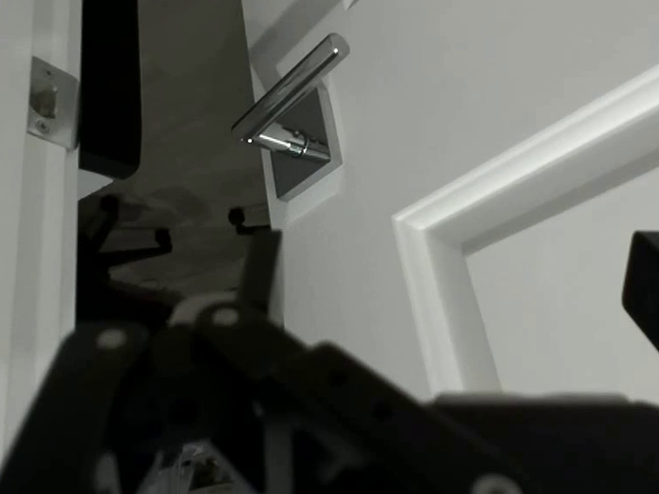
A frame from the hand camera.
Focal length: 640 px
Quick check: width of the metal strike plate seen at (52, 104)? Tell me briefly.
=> Something like 32 millimetres.
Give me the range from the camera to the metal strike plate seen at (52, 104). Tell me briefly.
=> About 404 millimetres from the camera.
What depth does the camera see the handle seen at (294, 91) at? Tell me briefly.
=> Depth: 430 millimetres.
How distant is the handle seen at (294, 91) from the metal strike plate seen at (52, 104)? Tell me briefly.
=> ~154 millimetres
